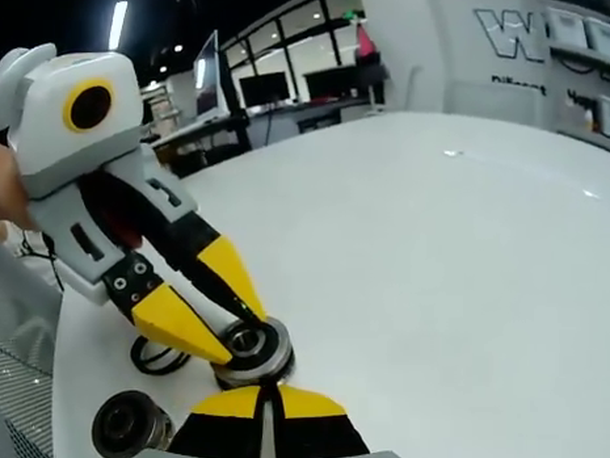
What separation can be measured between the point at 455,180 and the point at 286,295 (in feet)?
0.863

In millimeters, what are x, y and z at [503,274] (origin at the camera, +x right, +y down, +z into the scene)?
(140, 29, 156)

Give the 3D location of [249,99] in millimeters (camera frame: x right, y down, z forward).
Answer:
(-450, -1148, 2211)

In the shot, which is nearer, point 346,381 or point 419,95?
point 346,381

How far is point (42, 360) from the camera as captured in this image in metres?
0.172

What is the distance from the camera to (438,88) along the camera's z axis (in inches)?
65.49

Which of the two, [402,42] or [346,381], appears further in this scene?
[402,42]

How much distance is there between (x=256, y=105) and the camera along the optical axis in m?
2.250

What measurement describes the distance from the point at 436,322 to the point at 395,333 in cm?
2.6

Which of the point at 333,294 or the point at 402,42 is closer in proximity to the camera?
the point at 333,294

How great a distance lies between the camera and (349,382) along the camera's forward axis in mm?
117

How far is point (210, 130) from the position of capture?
66.7 centimetres

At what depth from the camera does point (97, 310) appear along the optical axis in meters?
0.191

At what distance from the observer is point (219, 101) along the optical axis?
0.610m

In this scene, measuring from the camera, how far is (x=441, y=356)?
0.118 metres

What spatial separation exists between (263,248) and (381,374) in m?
0.152

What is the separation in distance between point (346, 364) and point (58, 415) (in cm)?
18.8
